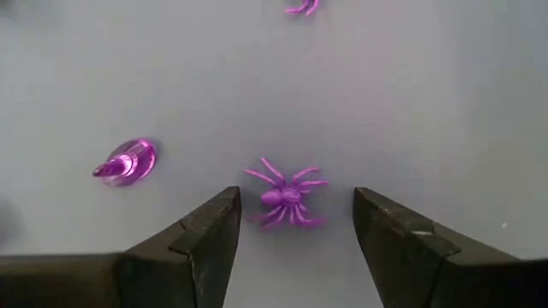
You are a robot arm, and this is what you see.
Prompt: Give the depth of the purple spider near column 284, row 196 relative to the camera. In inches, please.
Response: Roughly 4.2 inches.

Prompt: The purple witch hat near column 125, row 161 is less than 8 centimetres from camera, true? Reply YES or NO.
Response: NO.

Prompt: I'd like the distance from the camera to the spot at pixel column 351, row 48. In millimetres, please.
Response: I'd estimate 100 millimetres.

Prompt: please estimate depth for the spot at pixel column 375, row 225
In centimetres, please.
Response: 8.9 centimetres or so.

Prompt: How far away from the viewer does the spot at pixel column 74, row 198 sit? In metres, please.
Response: 0.110 metres.

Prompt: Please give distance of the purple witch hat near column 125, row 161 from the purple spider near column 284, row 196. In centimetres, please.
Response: About 6.0 centimetres.

